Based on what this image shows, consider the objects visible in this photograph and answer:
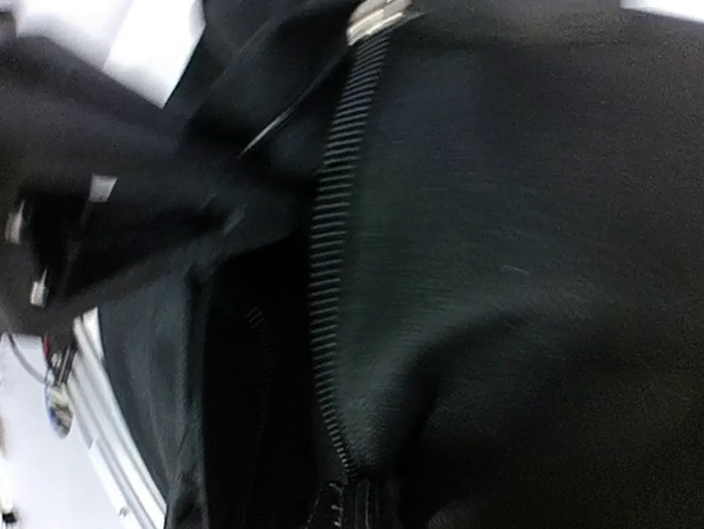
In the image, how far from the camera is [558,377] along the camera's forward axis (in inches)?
5.31

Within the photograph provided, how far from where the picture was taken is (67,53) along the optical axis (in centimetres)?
8.7

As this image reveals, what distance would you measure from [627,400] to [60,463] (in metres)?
0.624

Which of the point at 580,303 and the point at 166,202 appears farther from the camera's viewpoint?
the point at 580,303

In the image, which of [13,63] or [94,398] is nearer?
[13,63]

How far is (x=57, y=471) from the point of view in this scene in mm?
502

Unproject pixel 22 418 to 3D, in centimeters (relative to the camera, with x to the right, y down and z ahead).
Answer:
(-50.4, 23.7, 58.6)

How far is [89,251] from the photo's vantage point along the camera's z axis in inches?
4.12

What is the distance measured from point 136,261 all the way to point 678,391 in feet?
0.511

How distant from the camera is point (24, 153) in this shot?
0.074m

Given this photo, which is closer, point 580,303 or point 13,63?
point 13,63

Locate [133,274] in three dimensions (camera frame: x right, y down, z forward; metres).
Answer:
(-0.054, 0.003, 0.110)

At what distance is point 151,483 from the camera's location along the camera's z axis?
37.1cm

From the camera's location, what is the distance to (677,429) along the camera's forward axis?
0.114 meters

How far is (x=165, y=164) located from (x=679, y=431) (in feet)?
0.513

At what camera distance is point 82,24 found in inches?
19.95

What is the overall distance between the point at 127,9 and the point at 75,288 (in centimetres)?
60.3
